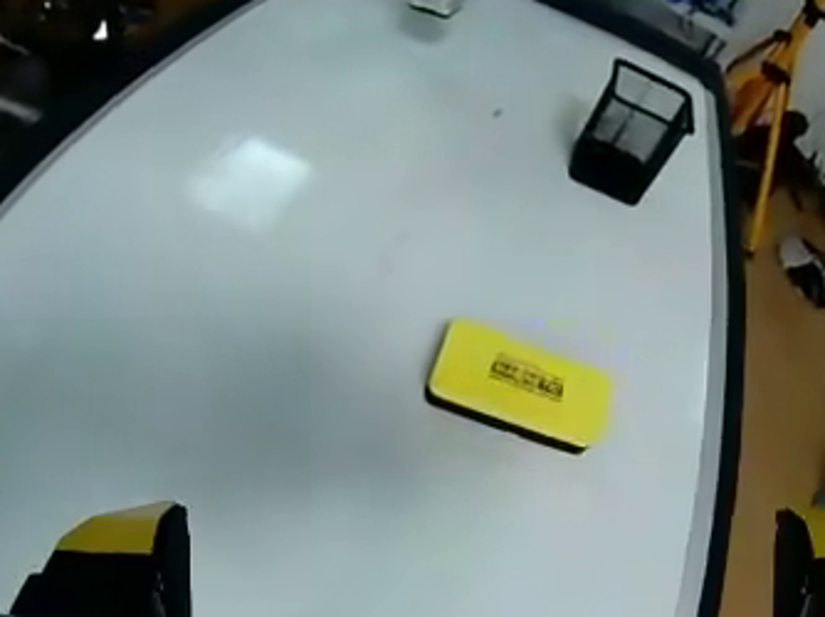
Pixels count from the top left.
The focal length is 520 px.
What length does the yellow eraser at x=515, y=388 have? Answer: 10.7 cm
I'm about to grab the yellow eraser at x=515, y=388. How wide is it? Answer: 5.1 cm
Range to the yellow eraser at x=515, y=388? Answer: 29.9 cm
